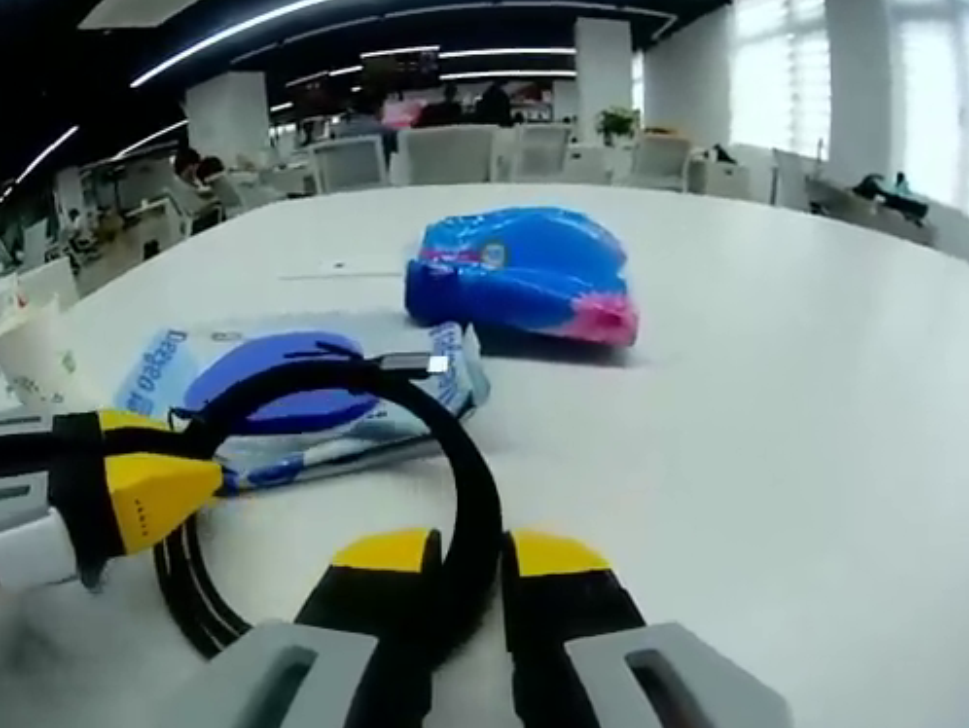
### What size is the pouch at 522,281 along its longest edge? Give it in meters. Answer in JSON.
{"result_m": 0.126}

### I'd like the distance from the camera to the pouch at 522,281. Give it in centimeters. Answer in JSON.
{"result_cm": 22.6}

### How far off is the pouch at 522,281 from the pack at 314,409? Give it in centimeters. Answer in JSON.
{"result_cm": 13.0}

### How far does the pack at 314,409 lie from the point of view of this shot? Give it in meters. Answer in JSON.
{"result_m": 0.181}

